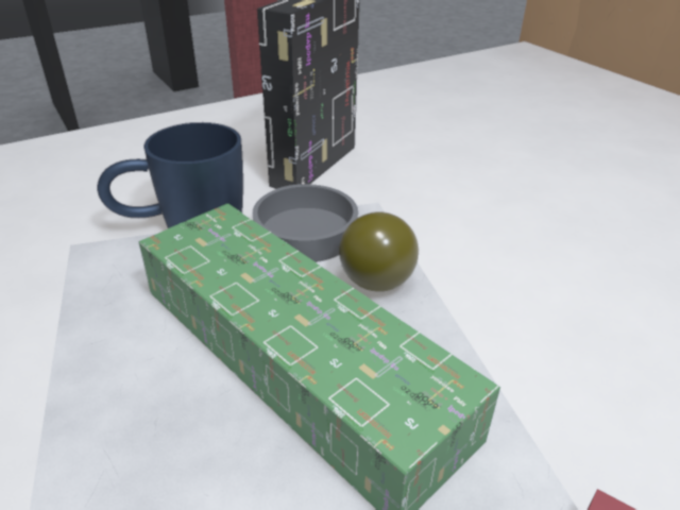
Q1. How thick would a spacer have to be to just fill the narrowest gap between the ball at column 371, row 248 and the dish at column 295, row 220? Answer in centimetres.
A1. 1.4 centimeters

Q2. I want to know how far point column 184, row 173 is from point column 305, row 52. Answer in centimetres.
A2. 14.3 centimeters

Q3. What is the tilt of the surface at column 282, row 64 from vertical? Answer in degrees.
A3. 0 deg

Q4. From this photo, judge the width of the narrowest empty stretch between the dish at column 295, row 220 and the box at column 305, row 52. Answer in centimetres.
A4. 2.3 centimeters

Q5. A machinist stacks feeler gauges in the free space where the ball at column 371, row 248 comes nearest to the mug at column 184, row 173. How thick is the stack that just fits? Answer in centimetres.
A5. 10.1 centimeters

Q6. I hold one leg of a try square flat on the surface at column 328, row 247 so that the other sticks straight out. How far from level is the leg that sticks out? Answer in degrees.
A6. 4 deg

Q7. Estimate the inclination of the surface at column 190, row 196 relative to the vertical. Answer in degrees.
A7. 3 deg

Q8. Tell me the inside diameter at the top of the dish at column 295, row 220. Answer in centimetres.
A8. 7.7 centimeters

